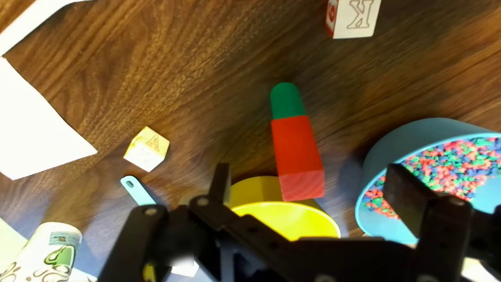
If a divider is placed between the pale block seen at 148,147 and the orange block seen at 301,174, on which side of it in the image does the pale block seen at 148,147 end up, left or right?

Left

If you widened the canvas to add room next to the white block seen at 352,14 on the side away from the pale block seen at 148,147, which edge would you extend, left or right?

Right

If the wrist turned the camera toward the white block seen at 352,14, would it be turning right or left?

Right

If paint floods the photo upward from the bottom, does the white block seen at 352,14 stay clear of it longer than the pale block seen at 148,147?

Yes

